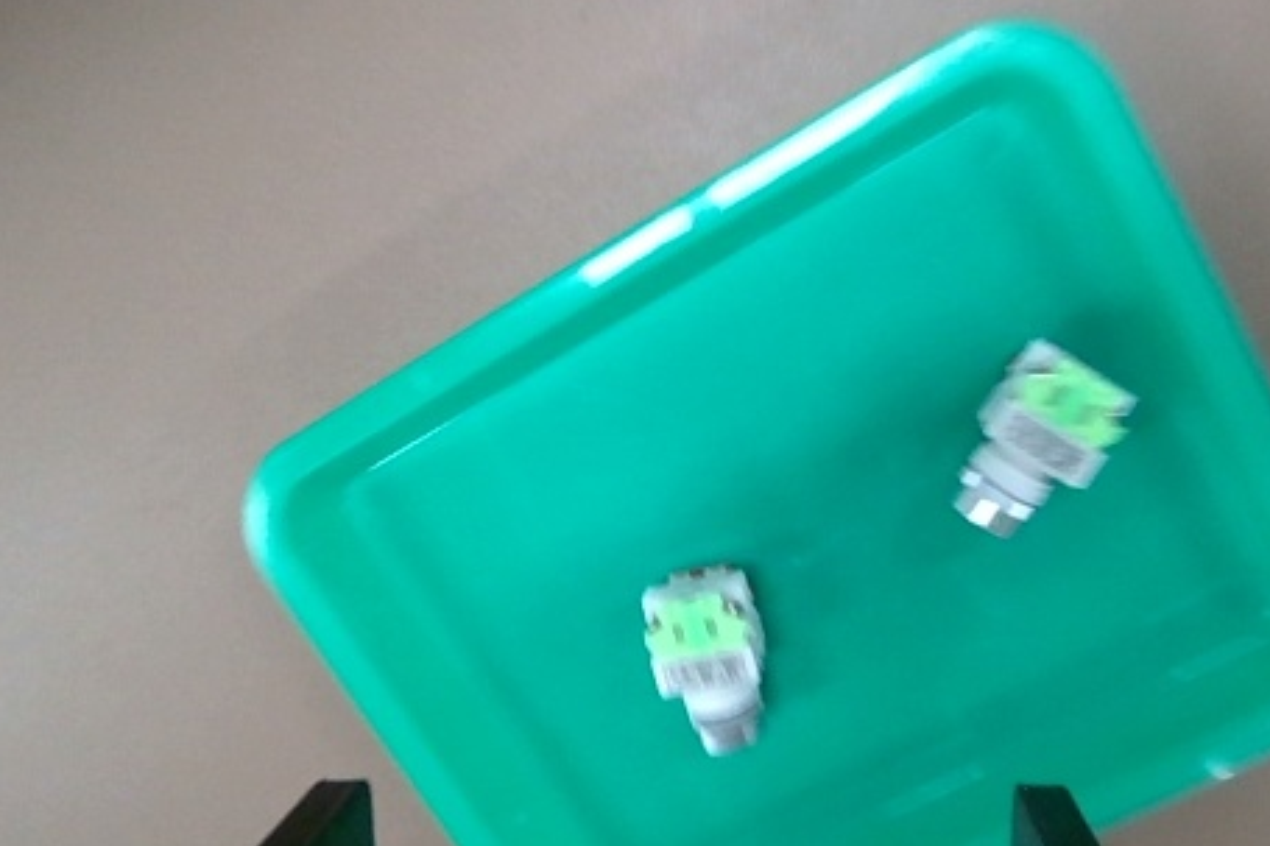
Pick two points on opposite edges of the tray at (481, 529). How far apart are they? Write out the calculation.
Real size ≈ 33.1 cm
Edge pixels: (419, 794), (1241, 324)
Size in pixels = √((1241 - 419)² + (794 - 324)²) = 947 px
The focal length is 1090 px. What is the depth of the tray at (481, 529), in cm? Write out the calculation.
Depth = focal length · real size / size in pixels = 1090 · 33.1 / 947 = 38.1 cm
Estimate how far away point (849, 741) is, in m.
0.41
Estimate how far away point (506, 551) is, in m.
0.41
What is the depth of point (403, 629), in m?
0.41
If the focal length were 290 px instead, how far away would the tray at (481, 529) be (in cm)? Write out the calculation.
Depth = focal length · real size / size in pixels = 290 · 33.1 / 947 = 10.1 cm
